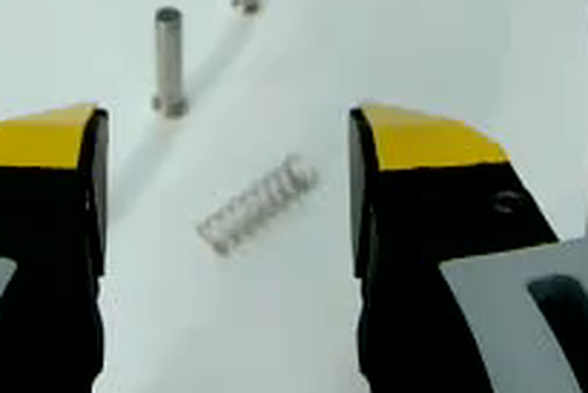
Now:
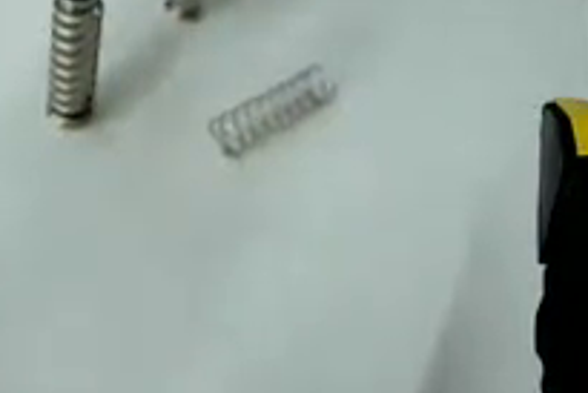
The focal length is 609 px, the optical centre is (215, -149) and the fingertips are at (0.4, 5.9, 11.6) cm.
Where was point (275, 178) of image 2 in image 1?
[266, 273]
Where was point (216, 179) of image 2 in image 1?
[211, 278]
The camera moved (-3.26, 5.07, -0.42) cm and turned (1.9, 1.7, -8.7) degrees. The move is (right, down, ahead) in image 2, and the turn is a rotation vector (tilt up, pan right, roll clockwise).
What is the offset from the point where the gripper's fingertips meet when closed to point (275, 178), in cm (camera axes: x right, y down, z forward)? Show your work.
Match in image 1: (266, 273)
Lens distortion: too large to triangulate
Depth ≈ 18.8 cm
Right of the camera ≈ 2.1 cm
Down from the camera ≈ 11.3 cm
Offset = (right, down, depth) - fingertips = (2.1, 11.3, 18.8) - (0.4, 5.9, 11.6) = (1.7, 5.4, 7.2) cm
Between the fingers? no
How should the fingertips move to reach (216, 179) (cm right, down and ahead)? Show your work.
Match in image 1: (211, 278)
Lens distortion: too large to triangulate
Depth ≈ 18.4 cm
Right of the camera ≈ 0.0 cm
Down from the camera ≈ 11.0 cm
Offset = (right, down, depth) - fingertips = (0.0, 11.0, 18.4) - (0.4, 5.9, 11.6) = (-0.4, 5.1, 6.8) cm
Between the fingers? no
